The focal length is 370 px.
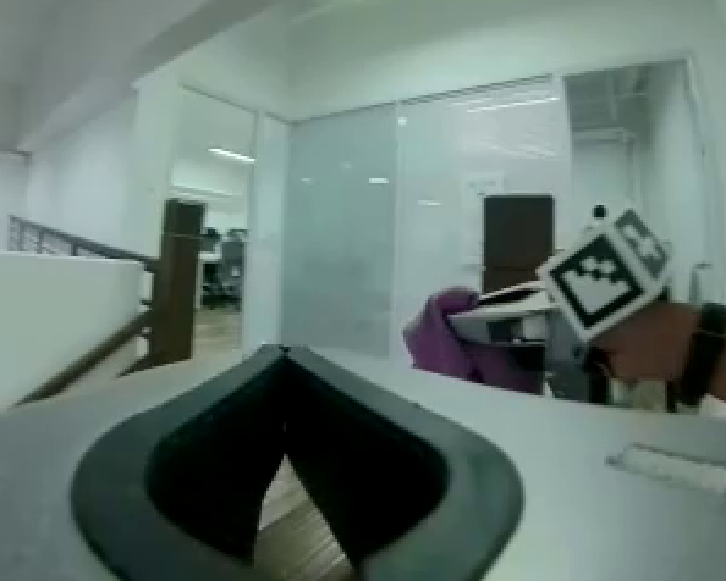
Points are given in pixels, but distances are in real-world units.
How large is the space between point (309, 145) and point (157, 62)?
6.072 ft

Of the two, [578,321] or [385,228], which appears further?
[385,228]

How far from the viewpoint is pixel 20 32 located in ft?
8.053

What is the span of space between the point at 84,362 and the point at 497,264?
1483 mm

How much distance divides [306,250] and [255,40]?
6.851 ft

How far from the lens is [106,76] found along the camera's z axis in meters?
1.782

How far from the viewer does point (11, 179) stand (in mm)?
4429

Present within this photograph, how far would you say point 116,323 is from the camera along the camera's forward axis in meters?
1.398

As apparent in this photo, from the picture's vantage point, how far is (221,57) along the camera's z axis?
2.533 m

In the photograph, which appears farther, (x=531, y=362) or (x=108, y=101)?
(x=108, y=101)

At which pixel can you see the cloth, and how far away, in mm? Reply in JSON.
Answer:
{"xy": [431, 338], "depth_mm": 401}

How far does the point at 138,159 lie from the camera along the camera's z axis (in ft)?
7.069

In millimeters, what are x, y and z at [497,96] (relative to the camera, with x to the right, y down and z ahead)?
(1038, -1331, 2440)

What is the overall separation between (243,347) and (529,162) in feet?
9.189

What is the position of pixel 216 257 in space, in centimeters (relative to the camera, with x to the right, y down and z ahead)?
(-209.8, -40.8, 510.9)

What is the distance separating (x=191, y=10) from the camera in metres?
1.174

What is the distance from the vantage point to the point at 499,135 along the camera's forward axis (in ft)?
8.144
